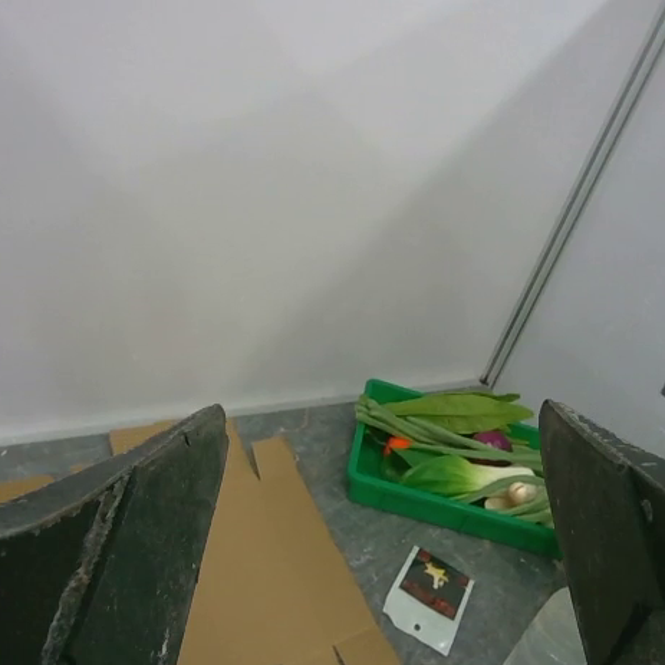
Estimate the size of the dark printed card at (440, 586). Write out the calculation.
True span ≈ 8.2 cm
Edge pixels: (408, 567), (462, 599)
Apparent span = sqrt((462 - 408)^2 + (599 - 567)^2) = 63 px
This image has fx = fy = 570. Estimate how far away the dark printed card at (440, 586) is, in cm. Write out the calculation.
Depth = focal length * true span / apparent span = 570 * 8.2 / 63 = 74.2 cm
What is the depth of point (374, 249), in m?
0.88
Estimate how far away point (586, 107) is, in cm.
93.0
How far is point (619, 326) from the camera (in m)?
0.99
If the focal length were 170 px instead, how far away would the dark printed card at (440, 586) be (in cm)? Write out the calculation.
Depth = focal length * true span / apparent span = 170 * 8.2 / 63 = 22.1 cm
